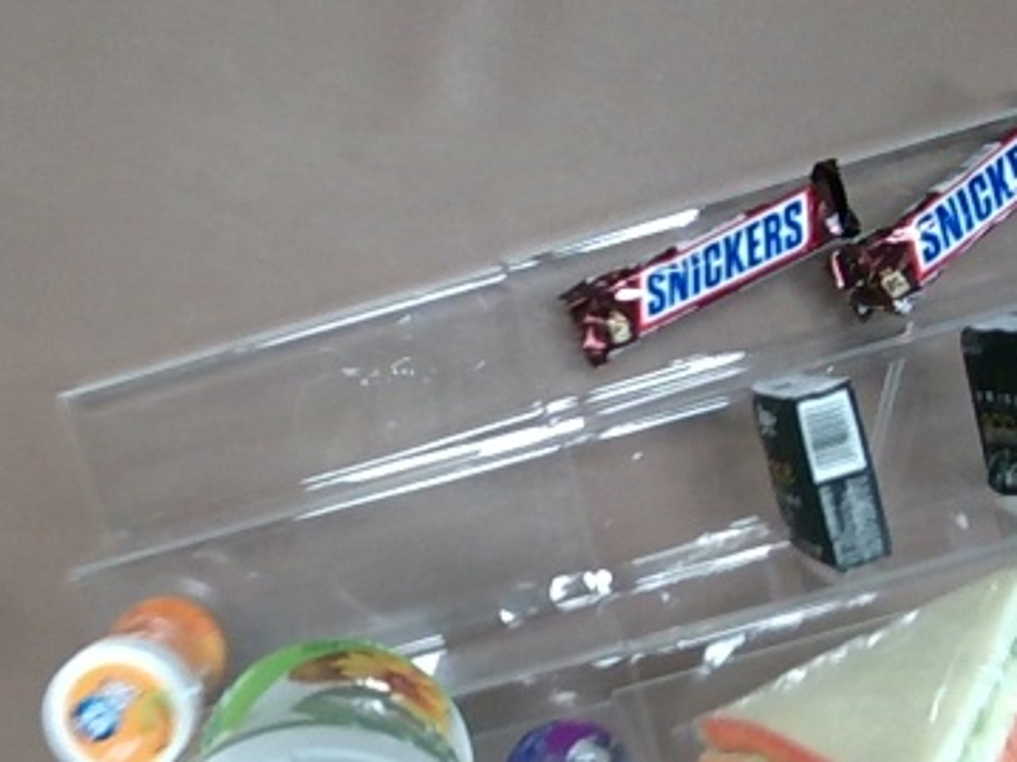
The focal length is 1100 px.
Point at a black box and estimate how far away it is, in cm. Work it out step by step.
Location: (811, 434)
Endpoints: (775, 483), (868, 459)
Size in pixels = √((868 − 775)² + (483 − 459)²) = 96 px
Physical size ≈ 3.8 cm
Depth = focal length × physical size ÷ size in pixels = 1100 × 3.8 ÷ 96 = 43.5 cm
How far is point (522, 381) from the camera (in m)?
0.562
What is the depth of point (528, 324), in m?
0.558
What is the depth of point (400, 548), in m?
0.576
